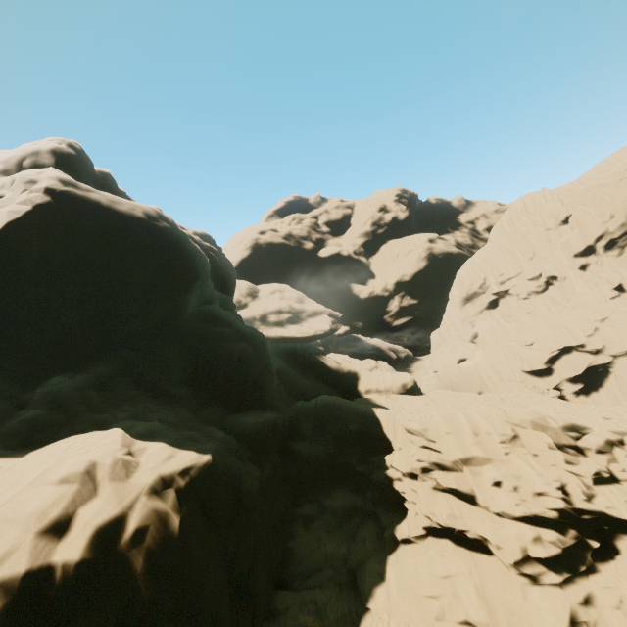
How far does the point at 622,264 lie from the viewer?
46750mm

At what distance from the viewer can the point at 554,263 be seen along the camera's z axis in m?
55.3

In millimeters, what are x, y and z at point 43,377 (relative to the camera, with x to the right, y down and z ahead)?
(-13331, 3169, 15484)

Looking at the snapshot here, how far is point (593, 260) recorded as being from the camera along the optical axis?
49656 mm

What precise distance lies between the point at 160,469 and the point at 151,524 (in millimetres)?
1809

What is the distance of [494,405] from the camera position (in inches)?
993

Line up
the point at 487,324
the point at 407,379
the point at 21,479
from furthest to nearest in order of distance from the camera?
the point at 487,324, the point at 407,379, the point at 21,479

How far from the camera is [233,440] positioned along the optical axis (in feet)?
51.9

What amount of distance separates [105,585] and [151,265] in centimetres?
1832

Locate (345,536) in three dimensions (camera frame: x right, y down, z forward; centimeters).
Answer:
(136, 951, 1338)

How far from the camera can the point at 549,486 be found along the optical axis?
11586 millimetres

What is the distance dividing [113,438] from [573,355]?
54536mm

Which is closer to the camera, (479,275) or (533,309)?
(533,309)

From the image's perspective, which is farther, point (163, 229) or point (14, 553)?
point (163, 229)

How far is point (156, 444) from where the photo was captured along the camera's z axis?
1120 centimetres

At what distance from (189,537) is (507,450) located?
42.2 feet

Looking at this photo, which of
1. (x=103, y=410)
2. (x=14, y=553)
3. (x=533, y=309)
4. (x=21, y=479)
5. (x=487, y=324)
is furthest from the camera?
(x=487, y=324)

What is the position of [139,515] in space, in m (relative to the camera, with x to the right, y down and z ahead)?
(-4.62, 5.37, 8.32)

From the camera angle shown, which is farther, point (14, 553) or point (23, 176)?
point (23, 176)

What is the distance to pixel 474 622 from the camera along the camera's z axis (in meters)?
9.16

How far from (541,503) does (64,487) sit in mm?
15280

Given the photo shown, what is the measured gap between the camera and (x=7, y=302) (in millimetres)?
15719

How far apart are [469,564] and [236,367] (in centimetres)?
1622
